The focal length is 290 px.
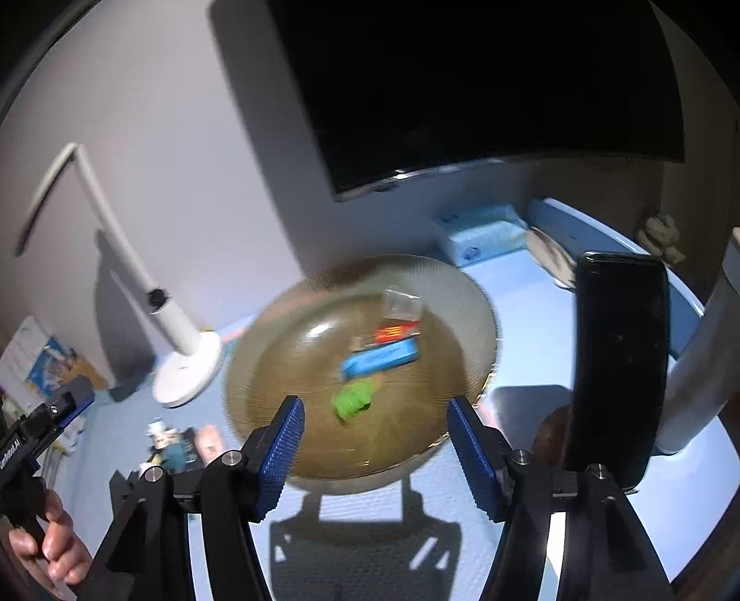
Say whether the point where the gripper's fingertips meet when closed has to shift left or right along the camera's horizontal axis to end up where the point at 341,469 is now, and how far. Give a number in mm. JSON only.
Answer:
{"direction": "left", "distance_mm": 31}

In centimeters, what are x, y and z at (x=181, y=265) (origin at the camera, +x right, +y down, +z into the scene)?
(-32.5, -10.3, 39.7)

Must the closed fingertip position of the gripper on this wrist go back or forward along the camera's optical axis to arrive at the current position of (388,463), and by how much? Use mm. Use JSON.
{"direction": "forward", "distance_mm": 101}

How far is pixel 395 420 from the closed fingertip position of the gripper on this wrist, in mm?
146

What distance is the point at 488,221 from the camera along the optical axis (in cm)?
40.7

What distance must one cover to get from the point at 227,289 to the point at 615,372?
52.1 centimetres

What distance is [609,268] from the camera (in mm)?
118

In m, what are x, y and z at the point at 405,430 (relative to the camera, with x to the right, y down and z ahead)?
(0.030, 0.097, 0.252)

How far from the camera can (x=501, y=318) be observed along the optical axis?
330mm

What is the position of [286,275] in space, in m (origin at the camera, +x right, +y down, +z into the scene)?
(-0.147, -0.086, 0.464)

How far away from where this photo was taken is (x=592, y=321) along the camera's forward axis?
0.417 feet

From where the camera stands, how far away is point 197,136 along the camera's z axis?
0.283m

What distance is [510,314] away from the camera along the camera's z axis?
332 millimetres

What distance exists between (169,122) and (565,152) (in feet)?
1.937

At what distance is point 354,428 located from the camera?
0.878 ft

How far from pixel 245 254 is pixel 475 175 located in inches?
16.13

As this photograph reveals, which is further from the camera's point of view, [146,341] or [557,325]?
[146,341]

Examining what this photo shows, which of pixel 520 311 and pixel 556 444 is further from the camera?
pixel 520 311

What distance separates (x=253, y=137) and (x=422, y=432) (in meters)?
0.427

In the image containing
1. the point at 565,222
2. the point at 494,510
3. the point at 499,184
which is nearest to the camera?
the point at 494,510

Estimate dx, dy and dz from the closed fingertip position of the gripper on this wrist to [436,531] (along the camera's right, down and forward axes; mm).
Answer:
(48, 123, 47)

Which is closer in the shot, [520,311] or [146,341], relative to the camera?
[520,311]

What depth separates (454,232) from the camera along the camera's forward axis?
414 mm

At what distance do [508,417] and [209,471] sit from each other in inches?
9.76

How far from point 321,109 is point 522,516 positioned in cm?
34.6

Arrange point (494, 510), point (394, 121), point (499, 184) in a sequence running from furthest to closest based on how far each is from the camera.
point (499, 184) > point (394, 121) > point (494, 510)

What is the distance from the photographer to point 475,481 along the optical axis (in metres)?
0.077
